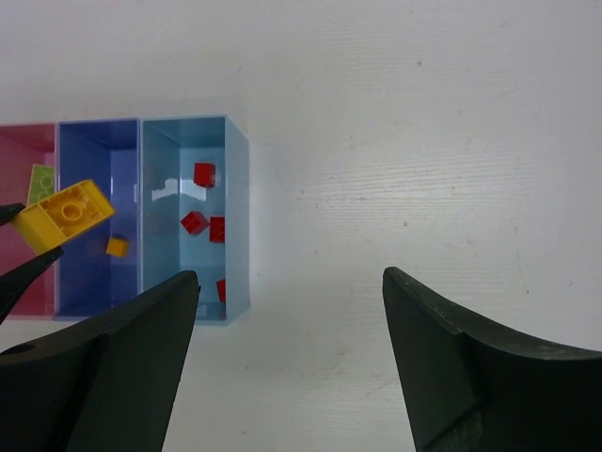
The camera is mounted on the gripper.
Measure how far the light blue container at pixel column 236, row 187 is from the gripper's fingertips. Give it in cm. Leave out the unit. 18.6
